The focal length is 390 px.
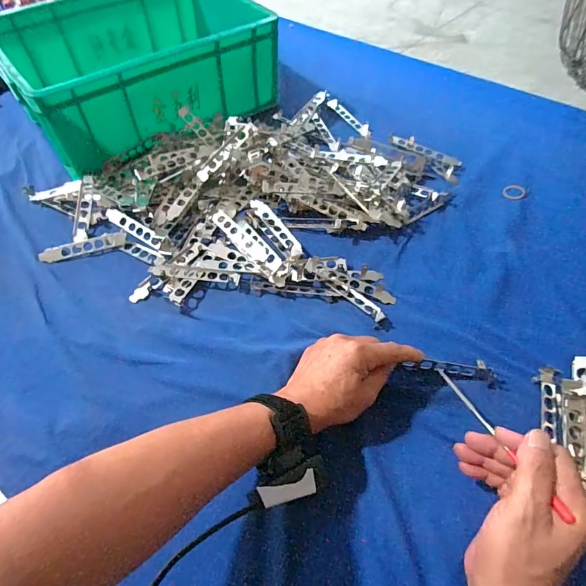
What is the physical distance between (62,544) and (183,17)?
950 millimetres

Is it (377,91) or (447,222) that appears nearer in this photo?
(447,222)

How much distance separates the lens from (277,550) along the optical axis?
332 mm

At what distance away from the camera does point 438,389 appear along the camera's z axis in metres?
0.409

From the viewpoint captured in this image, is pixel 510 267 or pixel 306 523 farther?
pixel 510 267

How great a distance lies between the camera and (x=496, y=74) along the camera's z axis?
2273mm

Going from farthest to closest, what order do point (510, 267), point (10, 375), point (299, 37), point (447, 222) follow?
point (299, 37) > point (447, 222) > point (510, 267) > point (10, 375)

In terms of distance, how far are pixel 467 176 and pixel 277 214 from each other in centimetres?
31.3

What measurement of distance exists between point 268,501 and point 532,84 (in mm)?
2648

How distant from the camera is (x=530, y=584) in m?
0.252

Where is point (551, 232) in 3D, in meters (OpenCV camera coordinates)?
(0.361, -0.084, 0.564)

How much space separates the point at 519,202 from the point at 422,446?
0.419m

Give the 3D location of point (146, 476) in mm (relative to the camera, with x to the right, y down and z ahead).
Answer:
(-87, 109, 222)

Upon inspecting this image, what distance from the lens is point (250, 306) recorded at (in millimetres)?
480

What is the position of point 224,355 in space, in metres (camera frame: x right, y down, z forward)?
(-0.079, 0.073, 0.437)

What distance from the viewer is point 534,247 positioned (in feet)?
1.774

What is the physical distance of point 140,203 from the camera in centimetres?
54.5

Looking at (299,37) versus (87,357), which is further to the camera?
(299,37)

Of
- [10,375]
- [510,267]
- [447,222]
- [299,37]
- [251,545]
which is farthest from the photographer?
[299,37]

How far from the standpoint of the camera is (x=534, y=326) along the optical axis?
0.461 meters

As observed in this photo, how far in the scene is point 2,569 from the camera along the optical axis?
15.8 centimetres

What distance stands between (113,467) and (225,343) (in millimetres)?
233

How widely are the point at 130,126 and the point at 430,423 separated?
598 millimetres
